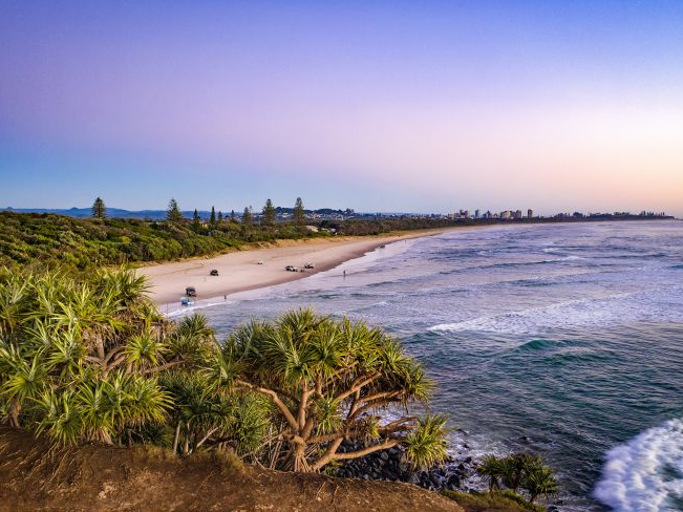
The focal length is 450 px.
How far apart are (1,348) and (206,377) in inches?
142

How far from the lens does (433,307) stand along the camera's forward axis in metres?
38.4

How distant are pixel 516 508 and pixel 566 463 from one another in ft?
18.8

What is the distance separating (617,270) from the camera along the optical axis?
60526 millimetres

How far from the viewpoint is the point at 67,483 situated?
7.92 meters

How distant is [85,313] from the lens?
29.0 feet

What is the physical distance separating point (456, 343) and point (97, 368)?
75.5 ft

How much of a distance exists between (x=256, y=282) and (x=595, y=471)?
4101cm

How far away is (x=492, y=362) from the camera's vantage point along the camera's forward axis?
24.8 meters

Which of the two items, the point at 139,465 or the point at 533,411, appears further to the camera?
the point at 533,411

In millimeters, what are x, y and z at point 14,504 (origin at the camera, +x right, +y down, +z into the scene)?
(-5424, 4115, 7457)

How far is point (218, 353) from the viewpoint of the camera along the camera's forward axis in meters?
9.57

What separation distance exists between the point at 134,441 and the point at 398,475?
307 inches

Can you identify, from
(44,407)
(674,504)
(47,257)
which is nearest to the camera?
(44,407)

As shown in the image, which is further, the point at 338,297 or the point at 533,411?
the point at 338,297

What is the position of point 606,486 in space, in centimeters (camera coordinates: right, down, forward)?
(809, 702, 1377)

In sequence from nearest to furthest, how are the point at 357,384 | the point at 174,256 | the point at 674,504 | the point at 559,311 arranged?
the point at 357,384 < the point at 674,504 < the point at 559,311 < the point at 174,256

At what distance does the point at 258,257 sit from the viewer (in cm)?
7645

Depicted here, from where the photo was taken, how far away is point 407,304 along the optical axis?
3941 cm

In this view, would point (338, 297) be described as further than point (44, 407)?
Yes

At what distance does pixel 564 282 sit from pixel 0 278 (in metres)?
52.1

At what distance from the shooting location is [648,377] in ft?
73.0

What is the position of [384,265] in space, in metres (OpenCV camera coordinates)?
(6.68, 1.58, 70.14)
